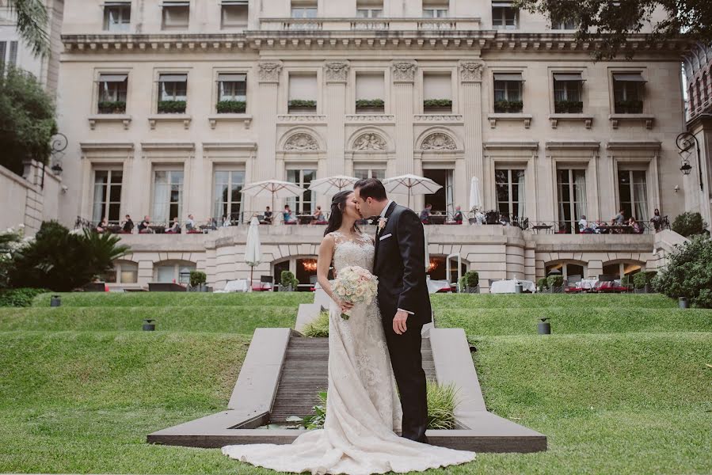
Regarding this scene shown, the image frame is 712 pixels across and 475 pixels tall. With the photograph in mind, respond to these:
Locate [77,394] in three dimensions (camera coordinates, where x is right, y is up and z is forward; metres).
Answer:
(-4.14, -2.34, 9.08)

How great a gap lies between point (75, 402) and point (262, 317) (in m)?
5.71

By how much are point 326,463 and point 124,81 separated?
94.4 feet

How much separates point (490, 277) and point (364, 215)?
19.1 metres

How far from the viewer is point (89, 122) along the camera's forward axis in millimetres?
29000

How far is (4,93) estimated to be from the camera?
1007 inches

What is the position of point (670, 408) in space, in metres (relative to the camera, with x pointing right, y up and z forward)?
(4.21, -2.30, 8.19)

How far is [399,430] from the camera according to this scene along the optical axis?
5.38 metres

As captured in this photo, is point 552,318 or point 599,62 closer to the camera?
point 552,318

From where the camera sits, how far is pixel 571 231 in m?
28.0

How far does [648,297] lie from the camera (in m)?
16.3

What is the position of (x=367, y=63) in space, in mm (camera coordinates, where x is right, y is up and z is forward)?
(525, 8235, 28938)

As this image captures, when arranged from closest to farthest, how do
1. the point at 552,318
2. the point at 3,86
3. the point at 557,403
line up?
the point at 557,403 < the point at 552,318 < the point at 3,86

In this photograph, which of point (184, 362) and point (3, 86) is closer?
point (184, 362)

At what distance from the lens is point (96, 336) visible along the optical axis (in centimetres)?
1098

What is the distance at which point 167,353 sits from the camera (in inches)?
407

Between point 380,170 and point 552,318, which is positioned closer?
point 552,318

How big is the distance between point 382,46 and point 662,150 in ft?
45.5

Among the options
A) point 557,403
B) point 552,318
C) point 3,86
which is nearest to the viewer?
point 557,403

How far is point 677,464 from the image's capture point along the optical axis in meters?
4.75

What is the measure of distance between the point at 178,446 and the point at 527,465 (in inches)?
119

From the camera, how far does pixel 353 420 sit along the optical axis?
5.12 metres

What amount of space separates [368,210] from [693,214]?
24.9 metres
